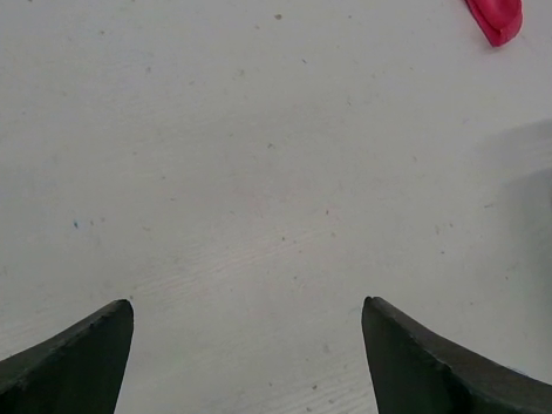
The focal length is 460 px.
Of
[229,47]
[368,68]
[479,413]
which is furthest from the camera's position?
[368,68]

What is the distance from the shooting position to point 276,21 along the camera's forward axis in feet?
1.341

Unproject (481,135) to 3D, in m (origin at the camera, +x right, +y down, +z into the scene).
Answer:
(0.195, -0.068, 0.437)

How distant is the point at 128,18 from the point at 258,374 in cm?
29.4

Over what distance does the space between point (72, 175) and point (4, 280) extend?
83 millimetres

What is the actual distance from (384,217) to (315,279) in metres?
0.083

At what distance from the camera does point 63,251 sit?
0.306 metres

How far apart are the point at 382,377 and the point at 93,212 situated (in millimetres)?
255

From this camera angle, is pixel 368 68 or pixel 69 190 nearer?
pixel 69 190

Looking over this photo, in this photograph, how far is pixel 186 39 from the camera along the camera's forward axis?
1.244ft

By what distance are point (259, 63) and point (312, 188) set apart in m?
0.116

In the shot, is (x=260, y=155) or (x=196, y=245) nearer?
(x=196, y=245)

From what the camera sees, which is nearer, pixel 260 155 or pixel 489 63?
pixel 260 155

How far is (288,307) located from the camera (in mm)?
337

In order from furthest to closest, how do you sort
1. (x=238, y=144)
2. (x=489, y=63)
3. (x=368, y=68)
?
(x=489, y=63) > (x=368, y=68) > (x=238, y=144)

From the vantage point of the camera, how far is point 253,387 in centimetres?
31.3

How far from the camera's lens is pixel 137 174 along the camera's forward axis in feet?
1.100

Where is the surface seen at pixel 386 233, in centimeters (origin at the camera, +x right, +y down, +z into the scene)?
(9.1, 2.2, 37.7)

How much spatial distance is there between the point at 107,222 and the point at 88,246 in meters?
0.021

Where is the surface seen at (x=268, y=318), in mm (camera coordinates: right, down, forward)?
(-5, 81, 330)

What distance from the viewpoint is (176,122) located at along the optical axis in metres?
0.356

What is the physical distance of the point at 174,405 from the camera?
296mm

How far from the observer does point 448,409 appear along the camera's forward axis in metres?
0.079
